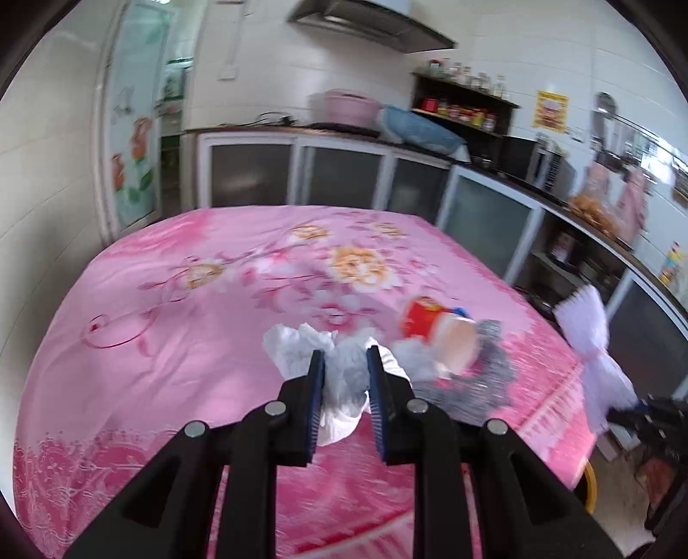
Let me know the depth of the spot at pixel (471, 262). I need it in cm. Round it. approximately 58 cm
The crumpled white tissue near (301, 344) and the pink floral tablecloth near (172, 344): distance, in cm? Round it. approximately 19 cm
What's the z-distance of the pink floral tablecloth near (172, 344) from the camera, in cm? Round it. approximately 23 cm
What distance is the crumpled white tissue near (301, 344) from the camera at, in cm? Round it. approximately 13 cm
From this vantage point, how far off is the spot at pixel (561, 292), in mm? approximately 1298 mm
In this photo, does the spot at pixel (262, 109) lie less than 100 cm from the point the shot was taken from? no
